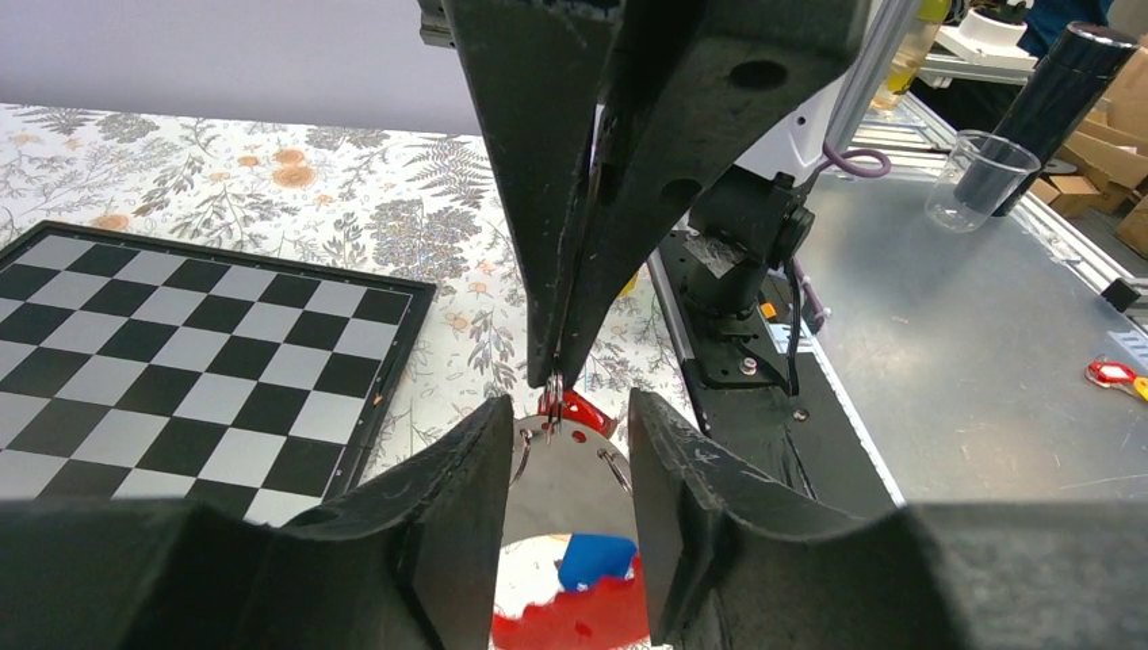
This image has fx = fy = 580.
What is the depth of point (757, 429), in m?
0.430
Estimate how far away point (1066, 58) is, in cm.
61.3
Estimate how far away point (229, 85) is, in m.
0.648
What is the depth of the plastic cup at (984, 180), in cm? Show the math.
Real size: about 11.1 cm
Opposite edges: (961, 231), (1004, 138)
Size in pixels = sqrt((1004 - 961)^2 + (231 - 138)^2) = 102 px
Depth = focal length * real size / size in pixels = 580 * 11.1 / 102 = 63.1 cm
